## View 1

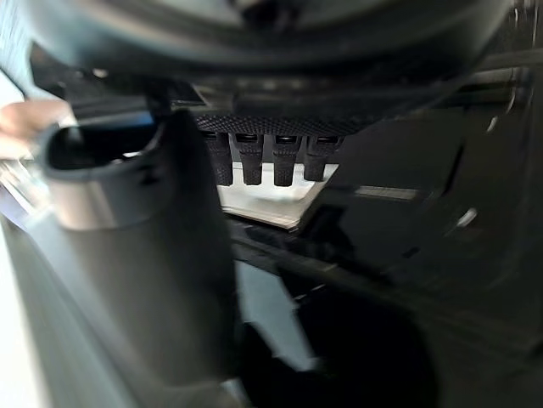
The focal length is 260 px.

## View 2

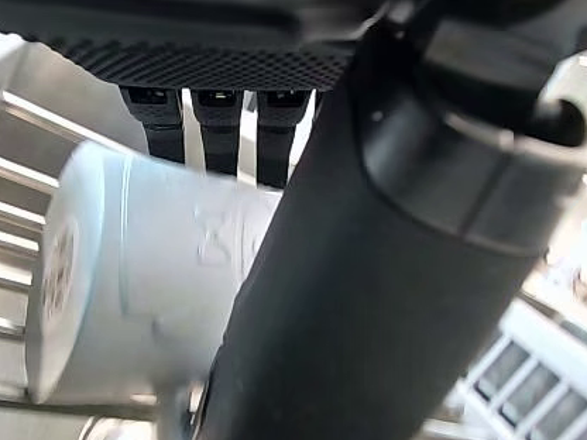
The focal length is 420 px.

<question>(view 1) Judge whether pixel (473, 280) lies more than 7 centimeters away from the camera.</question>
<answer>yes</answer>
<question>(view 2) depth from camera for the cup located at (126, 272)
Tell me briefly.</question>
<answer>Close to 8.7 centimeters.</answer>
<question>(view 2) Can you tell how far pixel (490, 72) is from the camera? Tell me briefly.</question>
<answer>4.8 centimeters from the camera.</answer>
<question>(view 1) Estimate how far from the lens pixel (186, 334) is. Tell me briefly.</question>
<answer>Its depth is about 6.1 centimeters.</answer>
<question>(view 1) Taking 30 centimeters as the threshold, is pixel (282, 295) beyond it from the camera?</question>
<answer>no</answer>
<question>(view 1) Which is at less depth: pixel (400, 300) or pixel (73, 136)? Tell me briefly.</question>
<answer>Looks like pixel (73, 136).</answer>
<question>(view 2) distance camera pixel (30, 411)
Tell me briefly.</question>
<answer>Approximately 14.9 centimeters.</answer>
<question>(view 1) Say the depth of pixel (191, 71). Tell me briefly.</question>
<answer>Depth: 4.5 centimeters.</answer>
